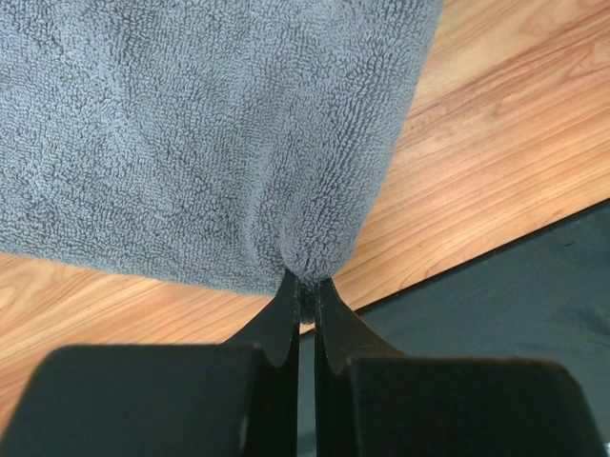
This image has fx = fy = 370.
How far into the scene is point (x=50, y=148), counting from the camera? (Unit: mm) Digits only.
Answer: 134
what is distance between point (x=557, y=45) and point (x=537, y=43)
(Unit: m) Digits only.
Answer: 0.007
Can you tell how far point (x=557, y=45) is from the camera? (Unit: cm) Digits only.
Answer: 13.5
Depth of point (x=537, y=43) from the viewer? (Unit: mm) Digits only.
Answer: 135
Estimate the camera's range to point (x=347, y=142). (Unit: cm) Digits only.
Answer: 11.6
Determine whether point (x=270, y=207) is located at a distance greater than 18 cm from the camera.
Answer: No
